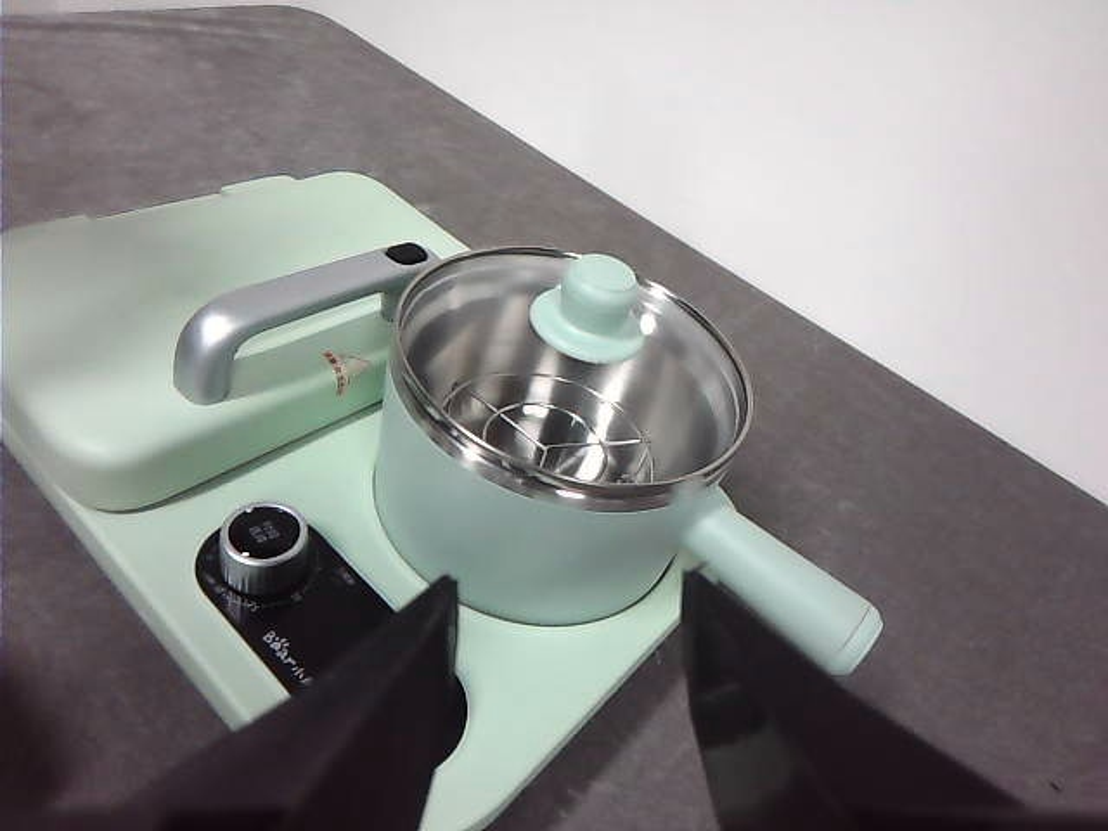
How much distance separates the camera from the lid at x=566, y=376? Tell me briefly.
The distance from the camera to the lid at x=566, y=376 is 0.390 metres.
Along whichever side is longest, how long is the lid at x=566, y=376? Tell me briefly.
Lengthwise, the lid at x=566, y=376 comes in at around 0.154 metres.
